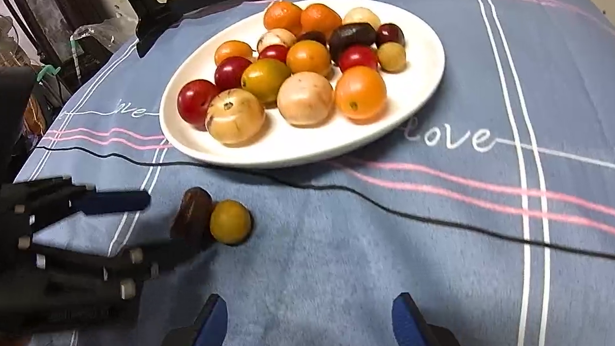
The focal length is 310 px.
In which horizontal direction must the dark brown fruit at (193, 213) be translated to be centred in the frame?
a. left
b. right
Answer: b
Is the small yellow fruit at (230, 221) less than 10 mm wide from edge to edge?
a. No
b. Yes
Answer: a
